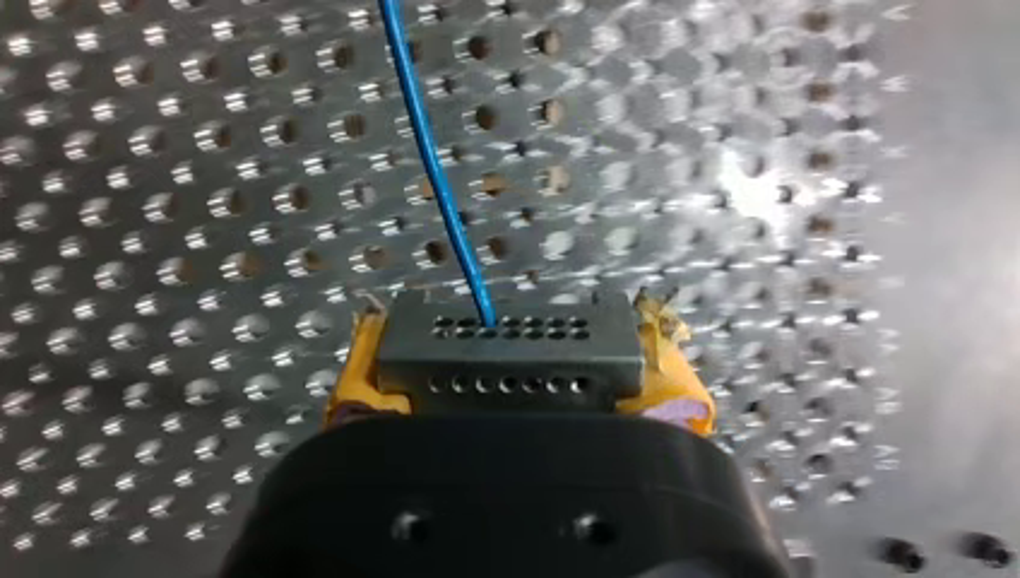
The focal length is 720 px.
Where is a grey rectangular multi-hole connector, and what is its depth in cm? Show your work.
Position in the image: (554, 362)
Edge pixels: (378, 352), (641, 352)
Size in pixels = 641 - 378 = 263 px
True size ≈ 4.3 cm
Depth = focal length · true size / size in pixels = 720 · 4.3 / 263 = 11.8 cm
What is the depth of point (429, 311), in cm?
12.9
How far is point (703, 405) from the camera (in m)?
0.12
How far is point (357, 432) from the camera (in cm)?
8.5
